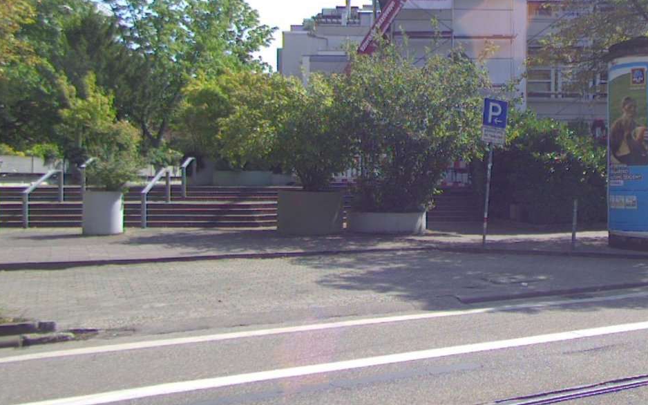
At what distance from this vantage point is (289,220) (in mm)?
16347

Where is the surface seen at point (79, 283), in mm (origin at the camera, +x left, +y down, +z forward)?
(3416, 1098, 10468)

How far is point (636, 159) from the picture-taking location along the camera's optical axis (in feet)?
42.9

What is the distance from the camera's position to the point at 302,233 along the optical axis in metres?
16.3

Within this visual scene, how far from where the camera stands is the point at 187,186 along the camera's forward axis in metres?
22.4

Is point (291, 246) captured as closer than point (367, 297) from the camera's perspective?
No

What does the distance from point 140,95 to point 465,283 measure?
2629cm

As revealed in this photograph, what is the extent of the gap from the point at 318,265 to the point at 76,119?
63.4 ft

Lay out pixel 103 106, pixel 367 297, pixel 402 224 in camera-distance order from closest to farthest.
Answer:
pixel 367 297 < pixel 402 224 < pixel 103 106

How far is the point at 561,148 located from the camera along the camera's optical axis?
729 inches

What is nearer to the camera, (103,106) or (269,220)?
(269,220)

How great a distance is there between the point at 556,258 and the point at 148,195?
1342 cm

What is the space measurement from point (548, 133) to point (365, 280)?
10.7m

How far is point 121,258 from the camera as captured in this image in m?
12.2

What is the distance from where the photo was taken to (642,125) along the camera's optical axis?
13.0m

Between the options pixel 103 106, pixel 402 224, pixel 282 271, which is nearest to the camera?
pixel 282 271

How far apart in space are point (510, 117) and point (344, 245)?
846 centimetres

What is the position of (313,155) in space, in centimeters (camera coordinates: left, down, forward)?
(21, -104, 1600)

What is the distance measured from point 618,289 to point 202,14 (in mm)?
38113

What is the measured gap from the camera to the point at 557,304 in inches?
332

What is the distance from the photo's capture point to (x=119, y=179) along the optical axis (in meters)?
16.9

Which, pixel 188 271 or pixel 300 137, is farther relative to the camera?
pixel 300 137

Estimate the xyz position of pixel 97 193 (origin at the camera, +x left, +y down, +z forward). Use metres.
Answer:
(5.09, -0.22, 16.68)
